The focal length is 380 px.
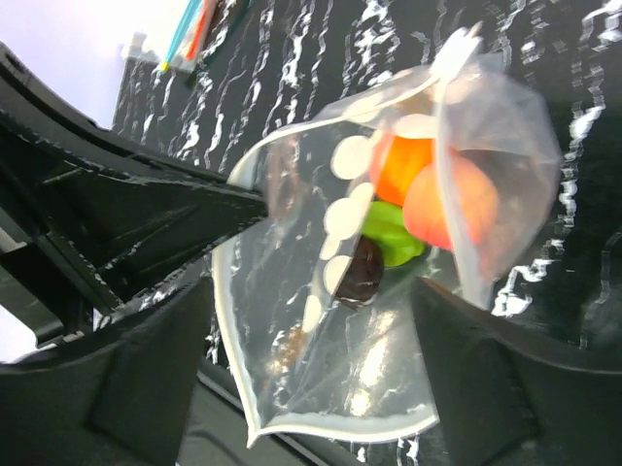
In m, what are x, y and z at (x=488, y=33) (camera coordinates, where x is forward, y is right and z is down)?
(0.348, 0.160, -0.188)

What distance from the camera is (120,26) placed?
0.67 metres

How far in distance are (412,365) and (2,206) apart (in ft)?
1.10

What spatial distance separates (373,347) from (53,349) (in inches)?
13.27

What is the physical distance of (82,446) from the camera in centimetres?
6.9

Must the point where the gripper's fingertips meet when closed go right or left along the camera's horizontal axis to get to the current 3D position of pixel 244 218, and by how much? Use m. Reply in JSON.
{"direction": "left", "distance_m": 0.031}

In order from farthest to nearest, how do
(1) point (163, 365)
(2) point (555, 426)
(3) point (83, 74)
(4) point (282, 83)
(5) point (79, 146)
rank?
(3) point (83, 74) → (4) point (282, 83) → (5) point (79, 146) → (1) point (163, 365) → (2) point (555, 426)

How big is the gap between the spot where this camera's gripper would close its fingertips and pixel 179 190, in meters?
0.07

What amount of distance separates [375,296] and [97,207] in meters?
0.29

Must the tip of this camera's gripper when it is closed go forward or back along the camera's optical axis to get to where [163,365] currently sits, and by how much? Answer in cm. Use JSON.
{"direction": "back", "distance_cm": 4.6}

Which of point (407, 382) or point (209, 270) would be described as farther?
point (209, 270)

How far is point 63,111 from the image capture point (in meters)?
0.15

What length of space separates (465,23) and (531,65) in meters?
0.08

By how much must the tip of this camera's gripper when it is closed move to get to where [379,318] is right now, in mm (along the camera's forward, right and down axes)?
(235, 67, 63)

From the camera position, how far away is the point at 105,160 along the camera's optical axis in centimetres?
14.1

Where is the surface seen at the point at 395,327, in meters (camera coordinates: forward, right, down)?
(0.374, 0.079, 0.089)

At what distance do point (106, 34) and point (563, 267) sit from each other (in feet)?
2.63

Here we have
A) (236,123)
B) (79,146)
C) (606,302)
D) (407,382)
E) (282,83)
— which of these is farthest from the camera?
(236,123)

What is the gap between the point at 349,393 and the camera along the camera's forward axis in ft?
1.29

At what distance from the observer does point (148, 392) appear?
9.4cm

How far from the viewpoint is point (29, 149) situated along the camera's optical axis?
12.3 centimetres

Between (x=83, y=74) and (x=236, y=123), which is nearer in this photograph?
(x=236, y=123)

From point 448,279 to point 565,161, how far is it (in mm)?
136

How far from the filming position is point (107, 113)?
2.326 ft

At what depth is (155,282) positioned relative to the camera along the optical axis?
0.562ft

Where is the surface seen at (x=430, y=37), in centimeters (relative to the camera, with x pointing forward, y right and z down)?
(37.8, 11.5, -20.0)

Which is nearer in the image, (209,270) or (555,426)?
(555,426)
